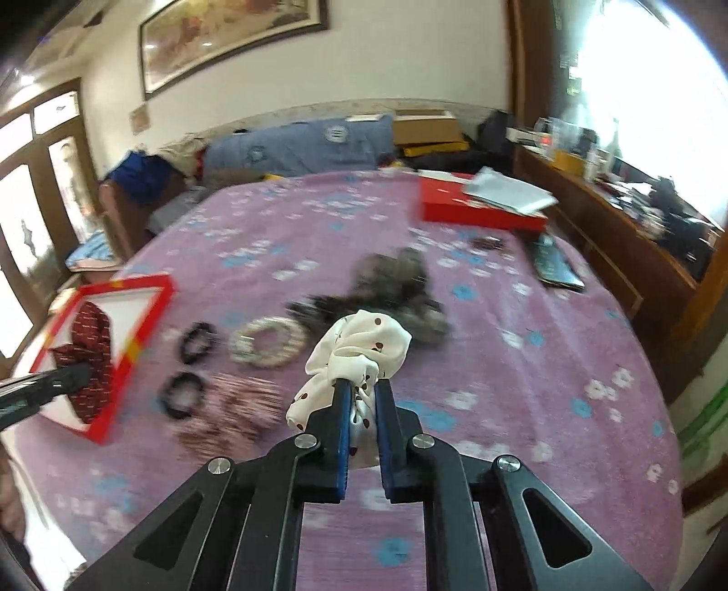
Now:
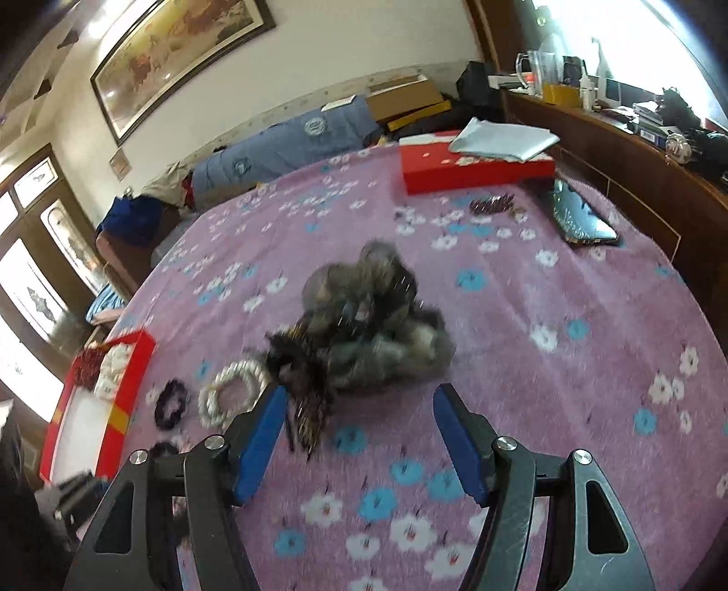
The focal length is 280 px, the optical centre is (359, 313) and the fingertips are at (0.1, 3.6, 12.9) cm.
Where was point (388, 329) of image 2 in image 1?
[410, 308]
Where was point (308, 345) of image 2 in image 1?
[353, 307]
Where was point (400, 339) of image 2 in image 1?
[417, 315]
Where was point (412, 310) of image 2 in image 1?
[427, 299]
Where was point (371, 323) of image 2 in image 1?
[399, 300]
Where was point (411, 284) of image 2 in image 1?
[426, 283]
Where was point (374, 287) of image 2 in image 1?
[403, 278]
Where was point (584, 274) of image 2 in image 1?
[548, 305]
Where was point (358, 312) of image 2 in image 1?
[392, 291]
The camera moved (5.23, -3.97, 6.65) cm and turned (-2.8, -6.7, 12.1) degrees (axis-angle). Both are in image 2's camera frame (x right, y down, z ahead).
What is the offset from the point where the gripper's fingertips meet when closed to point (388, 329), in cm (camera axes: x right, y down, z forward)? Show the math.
Same point in image 1: (410, 308)
Lens distortion: small
Without the rotation = (410, 308) rotated by (2.8, 6.7, -12.1) degrees = (441, 280)
Parallax in x = 441 - 388 = 53 px
Pixels from centre = 441 - 359 = 82 px
Depth = (focal length × move right - pixels from centre × move ahead) / parallax = (280 × 5.23 - 82 × 6.65) / 53 = (1464.4 - 545.3) / 53 = 919.1 / 53 = 17.3 cm
Right of the camera = (x - centre x) × depth / focal length = (388 - 359) × 17.3 / 280 = 1.8 cm
Down from the camera = (y - centre y) × depth / focal length = (329 - 313) × 17.3 / 280 = 1.0 cm
From the fingertips = (right, down, depth) - fingertips = (1.8, 1.0, 17.3) - (0.1, 3.6, 12.9) = (1.7, -2.6, 4.4) cm
Between the fingers? no
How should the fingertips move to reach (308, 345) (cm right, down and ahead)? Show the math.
Same point in image 1: (353, 307)
Lens distortion: small
Without the rotation = (353, 307) rotated by (2.8, 6.7, -12.1) degrees = (383, 291)
Parallax in x = 383 - 308 = 75 px
Pixels from centre = 383 - 359 = 24 px
Depth = (focal length × move right - pixels from centre × move ahead) / parallax = (280 × 5.23 - 24 × 6.65) / 75 = (1464.4 - 159.6) / 75 = 1304.8 / 75 = 17.4 cm
Right of the camera = (x - centre x) × depth / focal length = (308 - 359) × 17.4 / 280 = -3.2 cm
Down from the camera = (y - centre y) × depth / focal length = (345 - 313) × 17.4 / 280 = 2.0 cm
From the fingertips = (right, down, depth) - fingertips = (-3.2, 2.0, 17.4) - (0.1, 3.6, 12.9) = (-3.3, -1.6, 4.5) cm
Between the fingers? no
